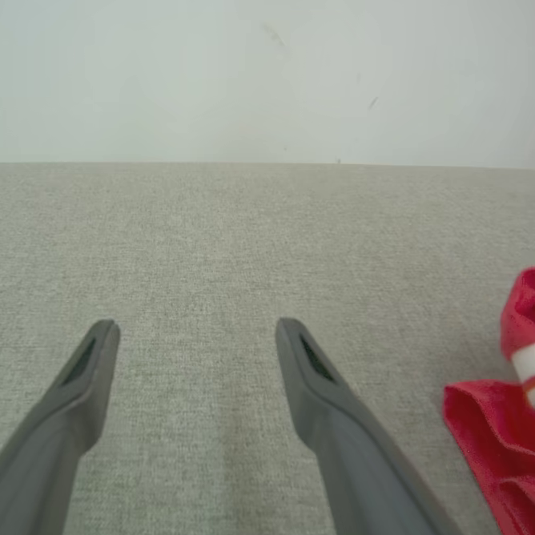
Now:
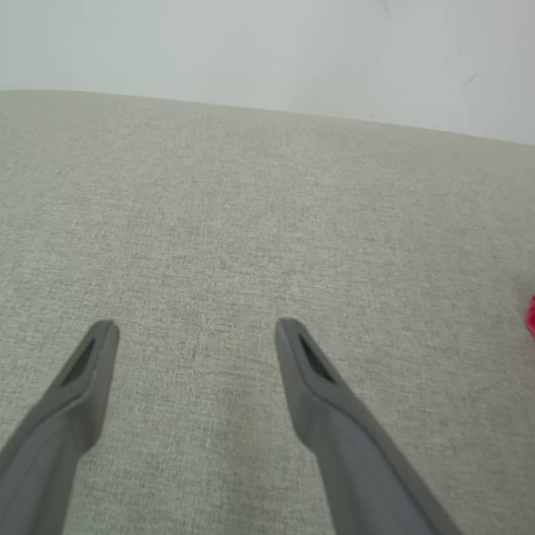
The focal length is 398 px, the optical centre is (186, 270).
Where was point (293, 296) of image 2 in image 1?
[168, 427]
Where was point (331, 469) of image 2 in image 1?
on the gripper
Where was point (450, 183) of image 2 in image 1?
[350, 233]
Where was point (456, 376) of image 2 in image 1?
hidden
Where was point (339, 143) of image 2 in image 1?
[235, 198]
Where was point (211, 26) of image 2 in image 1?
[109, 75]
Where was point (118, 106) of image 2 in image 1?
out of view
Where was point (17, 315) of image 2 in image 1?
out of view
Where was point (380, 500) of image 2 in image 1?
on the gripper
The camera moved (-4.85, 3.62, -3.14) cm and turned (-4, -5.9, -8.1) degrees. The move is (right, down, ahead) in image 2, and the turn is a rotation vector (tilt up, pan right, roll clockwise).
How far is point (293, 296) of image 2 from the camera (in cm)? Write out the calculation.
In image 1: (168, 427)
Lens distortion: small
Corrected for the turn = (168, 427) rotated by (4, 5.9, 8.1) degrees = (189, 394)
Disparity in x = 189 − 293 = -104 px
Pixels from centre = 189 − 186 = 3 px
Depth = (focal length × move right − pixels from centre × move ahead) ÷ disparity = (398 × (-4.85) − 3 × (-3.14)) ÷ (-104) = (-1930.3 − (-9.42)) ÷ (-104) = -1920.88 ÷ (-104) = 18.5 cm
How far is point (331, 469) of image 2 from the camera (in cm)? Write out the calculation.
In image 1: it moves with the camera, so can't triangulate
Estimated depth ≈ 7.1 cm
